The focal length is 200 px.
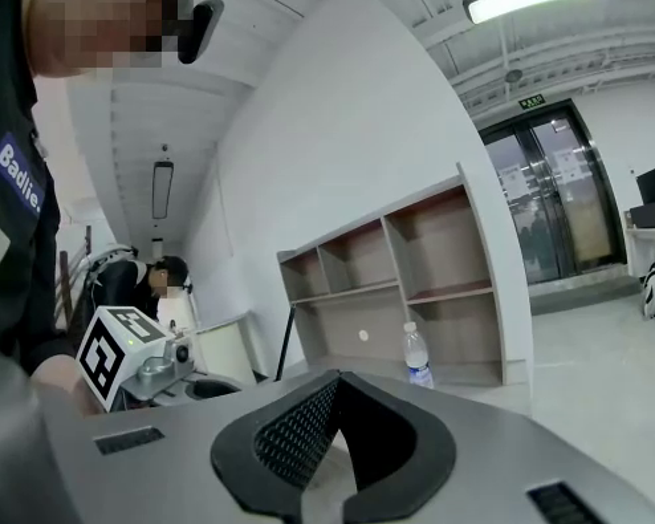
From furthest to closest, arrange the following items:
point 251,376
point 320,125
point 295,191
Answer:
point 251,376 → point 295,191 → point 320,125

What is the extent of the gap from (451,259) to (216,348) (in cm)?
130.0

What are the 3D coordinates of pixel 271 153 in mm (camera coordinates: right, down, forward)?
(-360, -685, 1175)

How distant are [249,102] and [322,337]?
1833 millimetres

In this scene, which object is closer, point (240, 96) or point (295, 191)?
point (295, 191)

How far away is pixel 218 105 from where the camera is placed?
1.487 metres

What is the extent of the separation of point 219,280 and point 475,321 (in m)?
2.363

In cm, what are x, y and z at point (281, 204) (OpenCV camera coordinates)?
(-26.6, -33.1, 114.0)

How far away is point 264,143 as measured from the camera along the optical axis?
1.225 meters

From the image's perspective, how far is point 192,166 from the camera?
212.1 cm

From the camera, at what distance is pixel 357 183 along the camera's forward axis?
767mm

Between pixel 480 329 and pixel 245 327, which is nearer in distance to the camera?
pixel 480 329

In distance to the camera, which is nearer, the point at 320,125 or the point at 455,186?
the point at 455,186

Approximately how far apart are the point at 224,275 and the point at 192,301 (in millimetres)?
2500

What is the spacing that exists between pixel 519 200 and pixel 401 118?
2.863 m

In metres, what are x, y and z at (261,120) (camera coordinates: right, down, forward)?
(-0.471, -0.999, 1.236)

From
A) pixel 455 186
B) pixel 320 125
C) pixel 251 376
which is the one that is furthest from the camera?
pixel 251 376

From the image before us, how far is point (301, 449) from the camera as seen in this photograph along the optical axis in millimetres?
65

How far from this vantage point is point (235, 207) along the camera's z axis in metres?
1.627

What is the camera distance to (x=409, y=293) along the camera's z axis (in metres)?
0.574

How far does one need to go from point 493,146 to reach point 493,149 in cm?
4.1

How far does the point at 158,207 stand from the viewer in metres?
2.065

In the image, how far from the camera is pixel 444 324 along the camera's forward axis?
58.4cm
